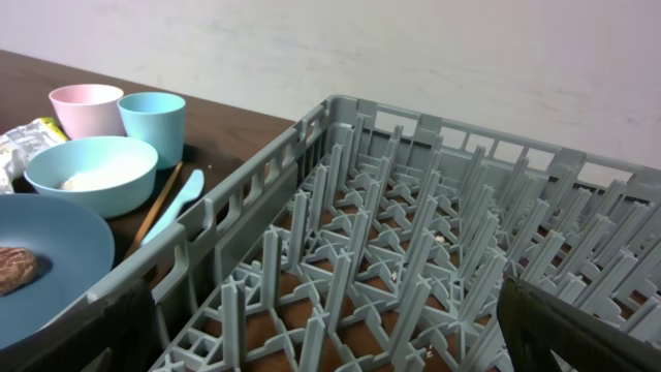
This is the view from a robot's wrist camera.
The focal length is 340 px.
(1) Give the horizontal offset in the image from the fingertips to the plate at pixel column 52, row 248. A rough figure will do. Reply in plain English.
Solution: Should be 247 millimetres to the left.
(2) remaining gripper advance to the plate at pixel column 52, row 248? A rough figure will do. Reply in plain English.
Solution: Estimated 172 millimetres.
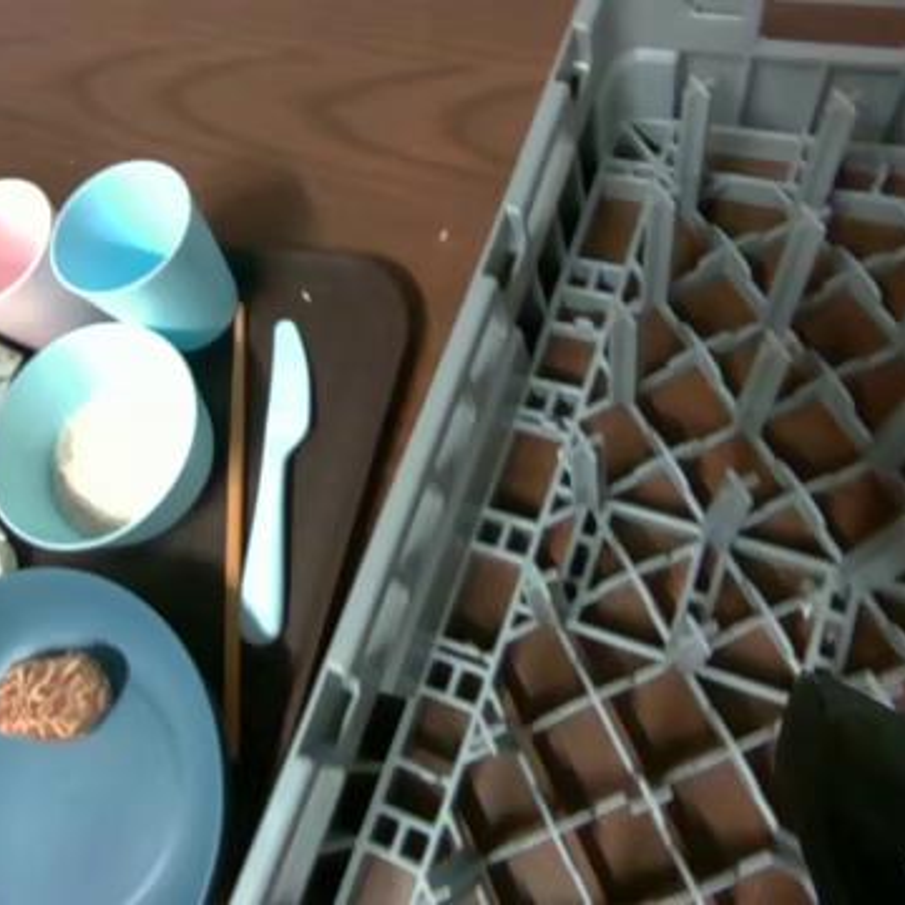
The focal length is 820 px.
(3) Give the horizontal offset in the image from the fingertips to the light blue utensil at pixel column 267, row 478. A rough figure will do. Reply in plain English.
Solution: Should be 51 millimetres to the left.
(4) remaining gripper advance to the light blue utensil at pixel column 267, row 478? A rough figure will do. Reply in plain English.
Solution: Estimated 297 millimetres.
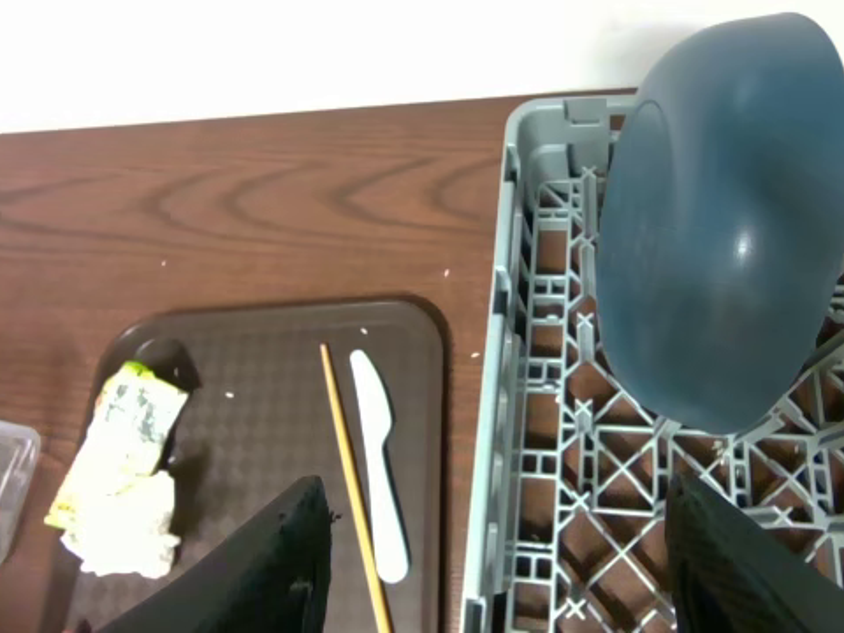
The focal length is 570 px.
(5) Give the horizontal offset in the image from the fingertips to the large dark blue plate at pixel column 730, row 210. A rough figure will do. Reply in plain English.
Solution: Should be 80 millimetres to the right.
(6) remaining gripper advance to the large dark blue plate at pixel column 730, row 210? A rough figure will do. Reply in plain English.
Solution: Estimated 128 millimetres.
